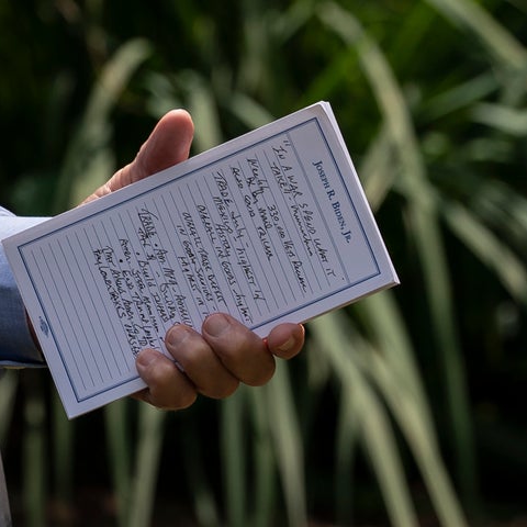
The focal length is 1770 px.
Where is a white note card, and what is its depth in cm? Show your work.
Position in the image: (201, 254)
Endpoints: (33, 323), (359, 188)
Size in the image = sqrt((359 - 33)^2 + (323 - 188)^2) = 353 px
True size ≈ 17.6 cm
Distance = focal length * true size / size in the image = 1770 * 17.6 / 353 = 88.2 cm
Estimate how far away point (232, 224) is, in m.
0.880
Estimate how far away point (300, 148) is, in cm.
87.7
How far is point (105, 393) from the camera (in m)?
0.881
